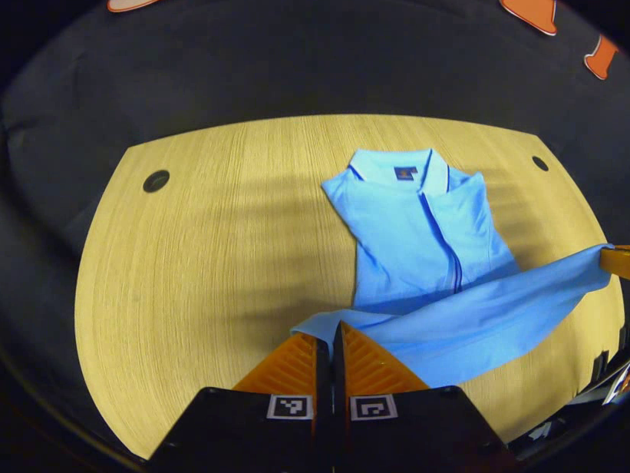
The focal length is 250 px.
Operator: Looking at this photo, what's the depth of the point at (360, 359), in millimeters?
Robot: About 102 mm from the camera.
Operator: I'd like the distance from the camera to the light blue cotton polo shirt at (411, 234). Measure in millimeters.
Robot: It's 308 mm away.
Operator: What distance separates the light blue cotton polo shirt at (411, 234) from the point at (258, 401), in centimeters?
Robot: 29.2 cm or so.
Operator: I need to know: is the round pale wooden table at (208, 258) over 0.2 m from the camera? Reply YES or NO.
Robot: YES
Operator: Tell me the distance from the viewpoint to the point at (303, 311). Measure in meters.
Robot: About 0.268 m from the camera.
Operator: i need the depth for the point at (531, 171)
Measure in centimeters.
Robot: The point at (531, 171) sits about 39.4 cm away.
